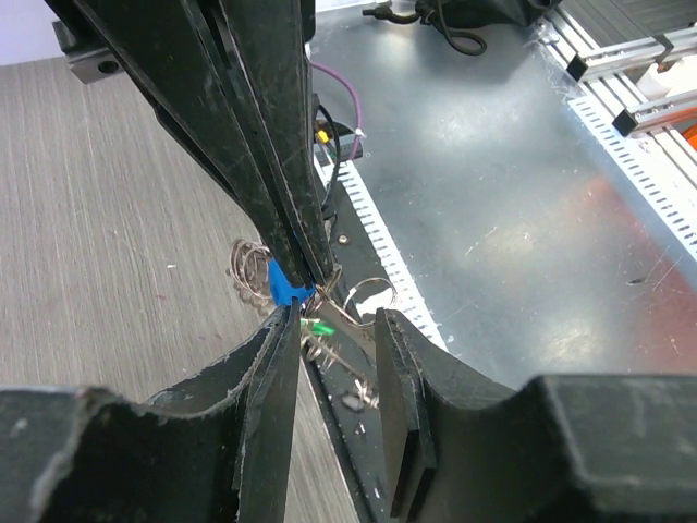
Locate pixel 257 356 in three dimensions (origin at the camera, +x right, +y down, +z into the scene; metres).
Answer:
(-0.020, 0.021, 0.095)

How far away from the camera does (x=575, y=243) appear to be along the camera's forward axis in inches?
19.62

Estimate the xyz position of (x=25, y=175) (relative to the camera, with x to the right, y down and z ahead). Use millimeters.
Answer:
(-363, -98, 474)

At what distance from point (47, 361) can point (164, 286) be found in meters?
0.121

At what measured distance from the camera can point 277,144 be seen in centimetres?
10.2

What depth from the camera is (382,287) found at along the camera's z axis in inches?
17.76

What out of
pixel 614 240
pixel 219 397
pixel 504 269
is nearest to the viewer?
pixel 219 397

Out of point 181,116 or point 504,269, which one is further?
point 504,269

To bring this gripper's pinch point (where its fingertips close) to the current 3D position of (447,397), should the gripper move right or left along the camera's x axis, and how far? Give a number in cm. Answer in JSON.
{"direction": "right", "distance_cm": 1.9}

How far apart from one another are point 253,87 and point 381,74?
1.805 ft

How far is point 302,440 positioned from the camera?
38.0cm

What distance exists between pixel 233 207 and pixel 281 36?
1.334 feet

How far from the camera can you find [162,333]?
41.1 centimetres

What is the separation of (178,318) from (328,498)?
21.7 cm

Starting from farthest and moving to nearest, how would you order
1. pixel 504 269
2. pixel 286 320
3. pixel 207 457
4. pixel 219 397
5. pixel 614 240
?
pixel 614 240 > pixel 504 269 > pixel 286 320 > pixel 219 397 > pixel 207 457

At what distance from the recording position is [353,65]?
595 mm

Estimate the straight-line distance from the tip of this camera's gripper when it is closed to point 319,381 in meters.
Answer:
0.273

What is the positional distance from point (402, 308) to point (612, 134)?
16.04 inches

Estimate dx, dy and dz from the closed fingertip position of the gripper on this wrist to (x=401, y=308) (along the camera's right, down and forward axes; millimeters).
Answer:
(57, 28, 293)

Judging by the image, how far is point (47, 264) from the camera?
0.431 meters

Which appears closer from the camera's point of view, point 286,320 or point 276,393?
point 276,393

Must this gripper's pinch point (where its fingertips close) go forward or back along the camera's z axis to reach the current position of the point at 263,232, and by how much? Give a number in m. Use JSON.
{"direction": "back", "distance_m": 0.035}

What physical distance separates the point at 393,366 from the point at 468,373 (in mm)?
18

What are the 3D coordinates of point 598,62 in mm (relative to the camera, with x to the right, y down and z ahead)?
(361, -291, 612)

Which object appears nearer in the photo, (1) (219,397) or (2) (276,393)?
(1) (219,397)

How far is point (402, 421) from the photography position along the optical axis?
8.7 cm

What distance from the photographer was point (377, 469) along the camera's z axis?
14.75 inches
